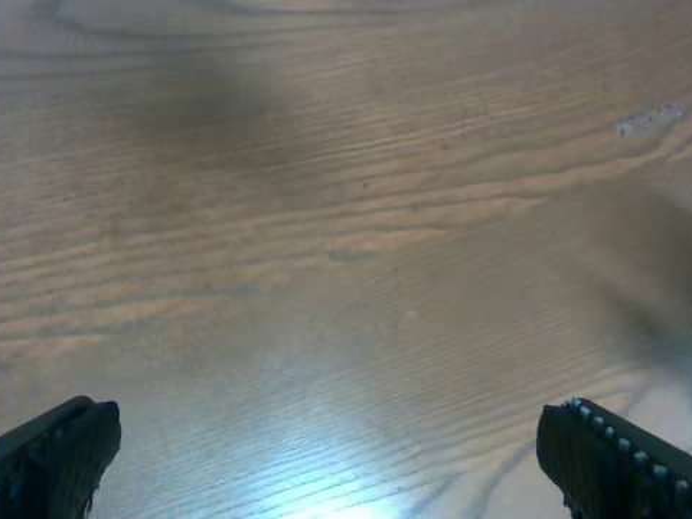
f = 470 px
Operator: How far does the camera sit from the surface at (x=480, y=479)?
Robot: The surface at (x=480, y=479) sits about 0.365 m away.
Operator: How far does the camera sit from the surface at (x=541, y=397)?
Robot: The surface at (x=541, y=397) sits about 0.387 m away.
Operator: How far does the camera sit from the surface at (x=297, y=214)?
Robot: The surface at (x=297, y=214) sits about 0.365 m away.
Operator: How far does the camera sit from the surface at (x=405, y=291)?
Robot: The surface at (x=405, y=291) sits about 0.375 m away.
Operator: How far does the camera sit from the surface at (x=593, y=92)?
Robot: The surface at (x=593, y=92) sits about 0.452 m away.
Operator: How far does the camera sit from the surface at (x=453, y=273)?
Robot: The surface at (x=453, y=273) sits about 0.387 m away.
